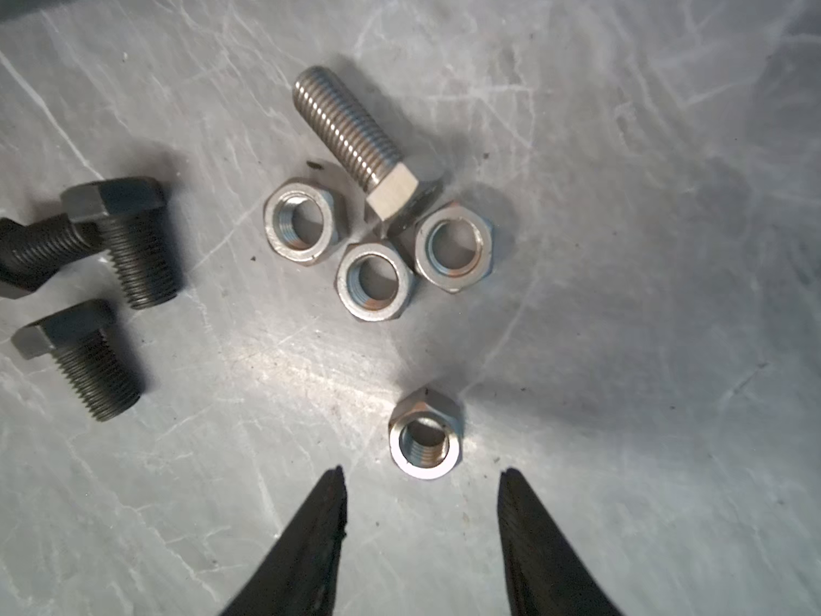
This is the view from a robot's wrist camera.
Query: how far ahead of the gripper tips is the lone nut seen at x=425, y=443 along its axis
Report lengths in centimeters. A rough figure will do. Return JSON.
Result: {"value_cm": 3}
